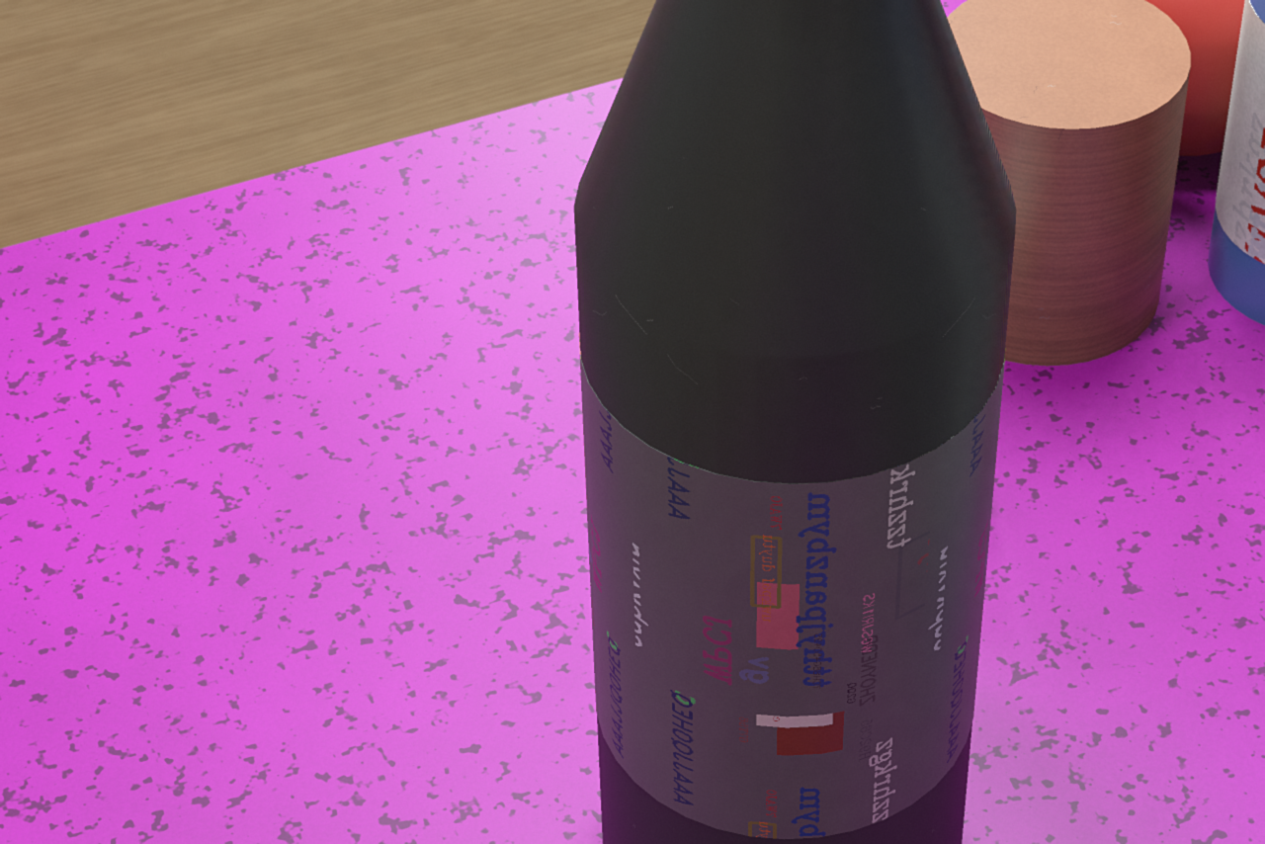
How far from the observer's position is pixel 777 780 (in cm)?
43.3

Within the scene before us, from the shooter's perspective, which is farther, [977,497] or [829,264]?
[977,497]

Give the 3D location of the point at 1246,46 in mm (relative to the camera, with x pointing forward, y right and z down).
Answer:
(556, 117, -71)

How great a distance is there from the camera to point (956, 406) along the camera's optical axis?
0.39 m

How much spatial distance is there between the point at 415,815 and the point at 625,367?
0.443 feet

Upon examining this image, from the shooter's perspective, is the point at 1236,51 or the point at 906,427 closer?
the point at 906,427

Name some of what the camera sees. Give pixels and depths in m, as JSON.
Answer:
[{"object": "cylinder", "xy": [1080, 162], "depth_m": 0.544}]

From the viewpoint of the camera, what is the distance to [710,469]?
393 millimetres

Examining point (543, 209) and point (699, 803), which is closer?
point (699, 803)

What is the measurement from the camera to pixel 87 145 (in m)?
2.05

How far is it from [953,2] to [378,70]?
147.1 cm

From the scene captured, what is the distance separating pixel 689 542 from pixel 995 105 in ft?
0.56

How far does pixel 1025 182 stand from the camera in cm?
54.9

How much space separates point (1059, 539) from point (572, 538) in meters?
0.09

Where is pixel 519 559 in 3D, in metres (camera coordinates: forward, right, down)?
(0.543, -0.021, 0.026)

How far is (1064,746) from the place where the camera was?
507 mm

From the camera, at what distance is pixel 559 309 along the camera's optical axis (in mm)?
594

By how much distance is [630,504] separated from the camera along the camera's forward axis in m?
0.41
